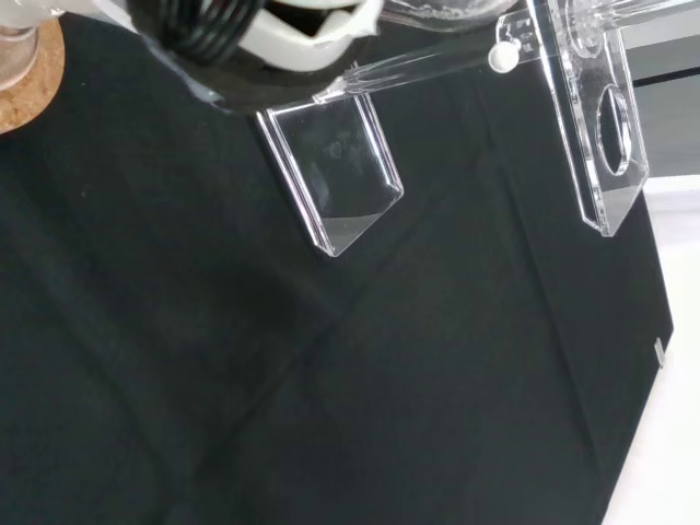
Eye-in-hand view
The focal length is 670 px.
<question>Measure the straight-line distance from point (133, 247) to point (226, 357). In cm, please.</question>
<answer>Approx. 8.4 cm.</answer>
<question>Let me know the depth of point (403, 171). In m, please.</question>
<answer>Approx. 0.507 m.</answer>
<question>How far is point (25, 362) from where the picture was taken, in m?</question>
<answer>Approx. 0.298 m.</answer>
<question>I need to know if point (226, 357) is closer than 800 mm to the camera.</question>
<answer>Yes.</answer>
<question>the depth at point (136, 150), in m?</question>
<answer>Approx. 0.339 m.</answer>
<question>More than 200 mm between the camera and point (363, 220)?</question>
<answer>Yes.</answer>
